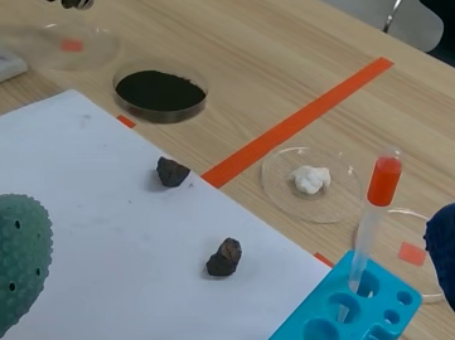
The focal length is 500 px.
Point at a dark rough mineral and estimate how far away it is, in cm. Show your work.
Pixel: (223, 261)
Opposite edges: (214, 276), (238, 240)
Size in the image = √((238 - 214)² + (276 - 240)²) = 43 px
True size ≈ 3.0 cm
Distance = focal length · true size / size in the image = 500 · 3.0 / 43 = 34.9 cm
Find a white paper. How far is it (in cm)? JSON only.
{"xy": [131, 339], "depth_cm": 30.9}
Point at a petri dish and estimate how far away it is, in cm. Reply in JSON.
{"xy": [335, 203], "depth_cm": 42.3}
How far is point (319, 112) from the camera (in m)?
0.51
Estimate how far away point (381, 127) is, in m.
0.51
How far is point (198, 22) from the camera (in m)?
0.59
